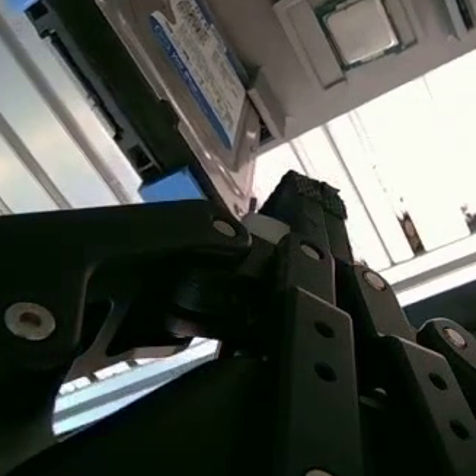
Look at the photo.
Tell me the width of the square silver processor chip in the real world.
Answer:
3.1 centimeters
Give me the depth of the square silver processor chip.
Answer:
30.6 centimeters
